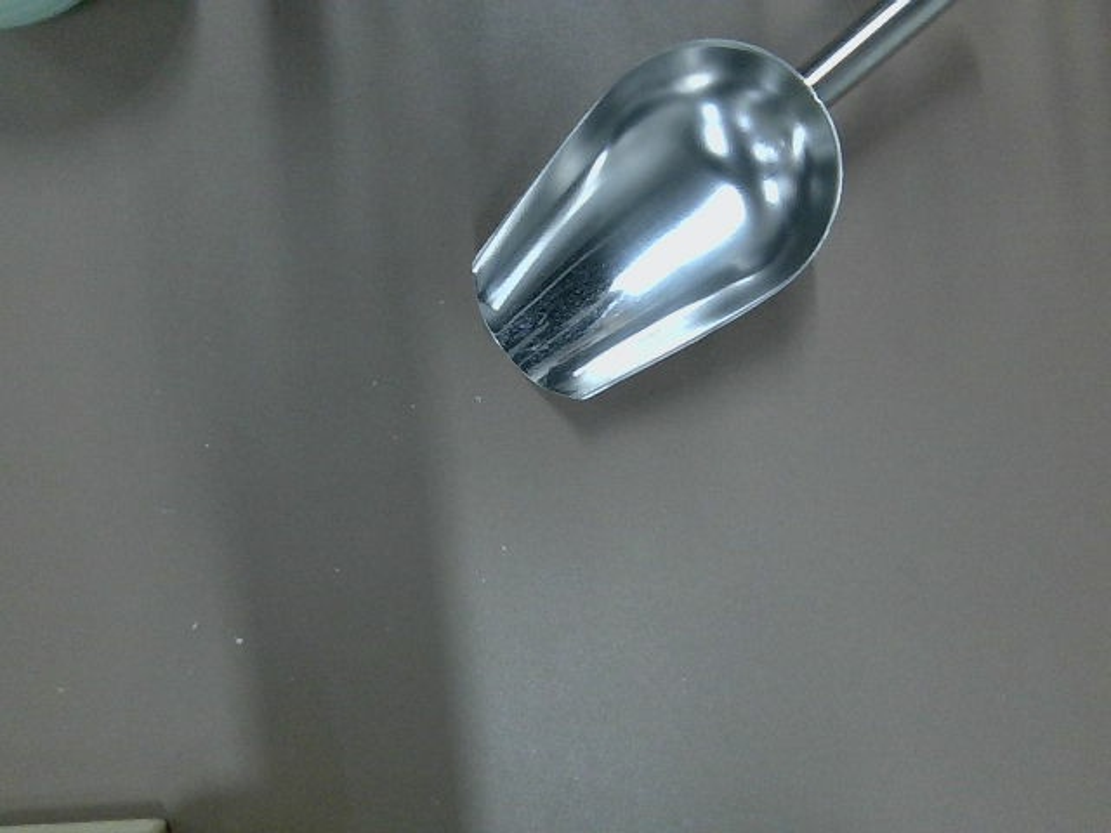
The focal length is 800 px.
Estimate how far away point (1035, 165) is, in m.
0.325
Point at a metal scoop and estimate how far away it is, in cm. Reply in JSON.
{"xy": [681, 207], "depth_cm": 30.5}
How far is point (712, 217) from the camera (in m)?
0.304
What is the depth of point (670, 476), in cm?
33.1
